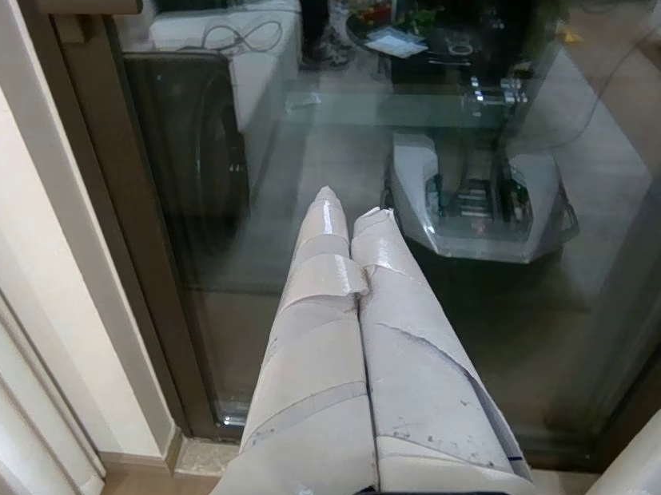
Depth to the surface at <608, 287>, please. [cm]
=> 92.0
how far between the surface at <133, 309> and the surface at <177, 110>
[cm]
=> 43.1
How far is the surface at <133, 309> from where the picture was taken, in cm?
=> 97.4
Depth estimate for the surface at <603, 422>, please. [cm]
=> 116.3
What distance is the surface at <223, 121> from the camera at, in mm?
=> 739
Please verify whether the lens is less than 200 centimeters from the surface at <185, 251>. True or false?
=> true
